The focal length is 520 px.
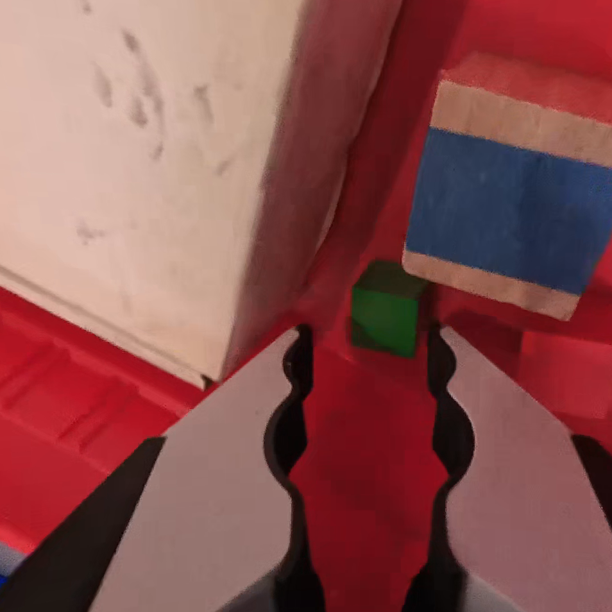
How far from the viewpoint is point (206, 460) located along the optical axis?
8.9 cm

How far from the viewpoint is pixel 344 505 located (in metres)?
0.148

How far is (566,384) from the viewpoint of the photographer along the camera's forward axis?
12.7cm

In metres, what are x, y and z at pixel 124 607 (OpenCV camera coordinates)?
(-0.023, 0.039, 0.064)

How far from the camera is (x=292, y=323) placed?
0.625 feet

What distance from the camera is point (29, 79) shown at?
11.5cm

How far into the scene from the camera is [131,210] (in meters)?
0.122

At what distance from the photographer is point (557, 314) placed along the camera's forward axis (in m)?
0.105

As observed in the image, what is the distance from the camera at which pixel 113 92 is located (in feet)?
0.356

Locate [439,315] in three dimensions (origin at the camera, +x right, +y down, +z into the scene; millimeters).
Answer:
(43, 4, 161)

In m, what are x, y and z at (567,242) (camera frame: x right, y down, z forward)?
(0.051, -0.012, 0.097)

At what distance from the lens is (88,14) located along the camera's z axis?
0.103 meters

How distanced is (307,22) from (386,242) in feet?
0.256
